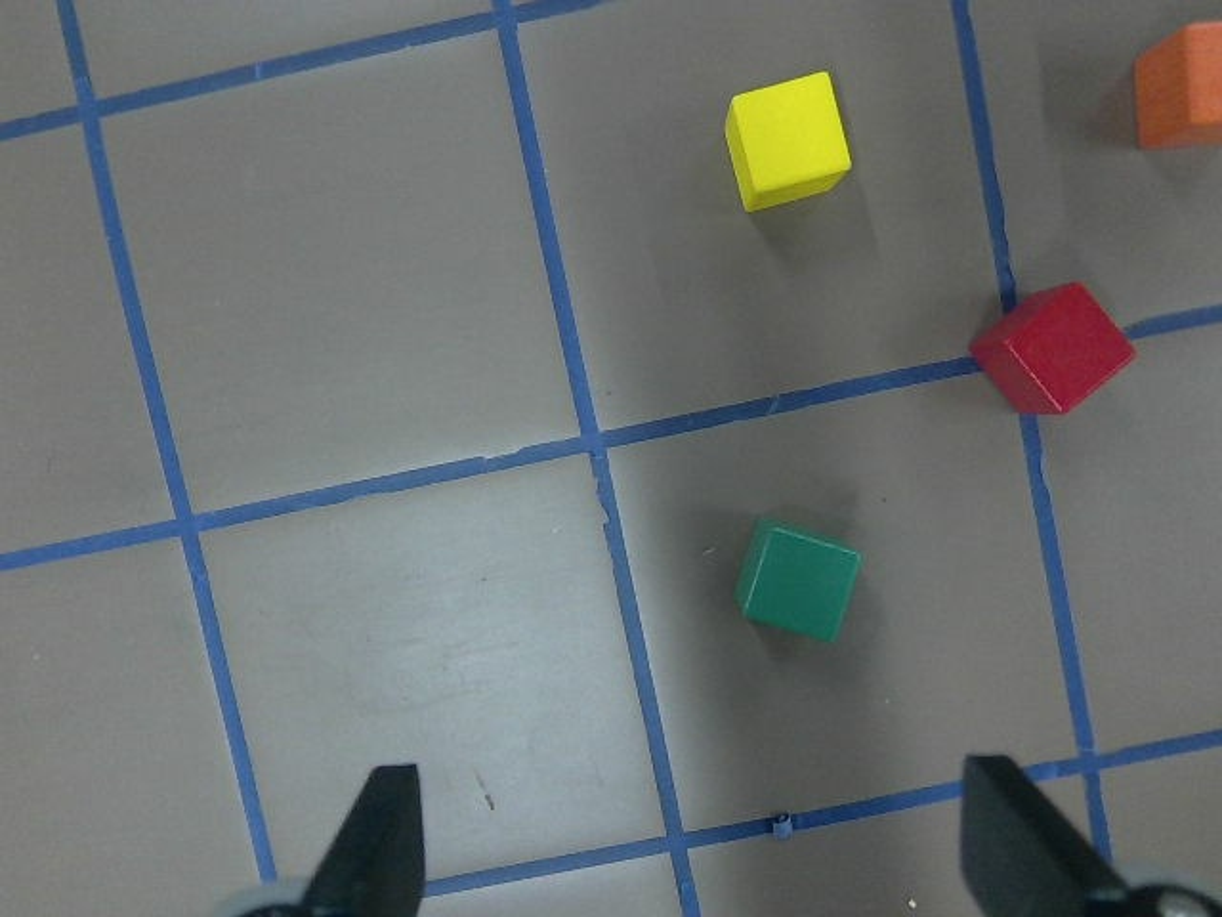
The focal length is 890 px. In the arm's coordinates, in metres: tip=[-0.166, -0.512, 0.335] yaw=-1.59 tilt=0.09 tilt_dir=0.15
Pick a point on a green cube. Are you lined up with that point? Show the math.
Green cube: at (795, 581)
Where the gripper would land: (652, 546)
Offset right in the image ≈ 0.072 m
Offset up in the image ≈ -0.013 m
Image right, in the arm's axes = (cos(yaw), sin(yaw)) = (cos(-1.59), sin(-1.59)) = (-0.019, -1.000)
Image up, in the arm's axes = (-sin(yaw), cos(yaw)) = (1.000, -0.019)
Move = offset right · image right + offset up · image up = 0.072 · (-0.019, -1.000) + (-0.013) · (1.000, -0.019) = (-0.014, -0.072) m
New position = tip + move = (-0.166, -0.512) + (-0.014, -0.072) = (-0.180, -0.584) m
Length of the move = √((-0.014)² + (-0.072)²) = 0.073 m
Lined up (within 0.02 m)? 0.073 ≥ 0.02, so no
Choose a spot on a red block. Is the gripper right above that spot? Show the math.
Red block: at (1058, 344)
Where the gripper would land: (652, 546)
Offset right in the image ≈ 0.205 m
Offset up in the image ≈ 0.104 m
Image right, in the arm's axes = (cos(yaw), sin(yaw)) = (cos(-1.59), sin(-1.59)) = (-0.019, -1.000)
Image up, in the arm's axes = (-sin(yaw), cos(yaw)) = (1.000, -0.019)
Move = offset right · image right + offset up · image up = 0.205 · (-0.019, -1.000) + 0.104 · (1.000, -0.019) = (0.100, -0.207) m
New position = tip + move = (-0.166, -0.512) + (0.100, -0.207) = (-0.066, -0.719) m
Length of the move = √(0.100² + (-0.207)²) = 0.230 m
Lined up (within 0.02 m)? 0.230 ≥ 0.02, so no
